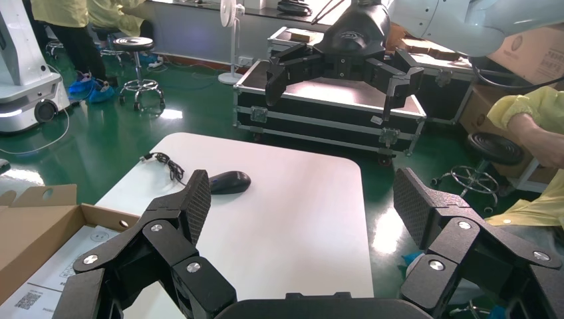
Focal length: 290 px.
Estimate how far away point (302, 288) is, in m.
0.480
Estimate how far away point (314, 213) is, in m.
0.629
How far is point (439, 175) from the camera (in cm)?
208.1
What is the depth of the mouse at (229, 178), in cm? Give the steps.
Actual size ≈ 5.1 cm
Opposite edges: (229, 171), (231, 193)
Size in pixels = √((231 - 229)² + (193 - 171)²) = 22 px
Depth = focal length × actual size / size in pixels = 290 × 5.1 / 22 = 67.2 cm
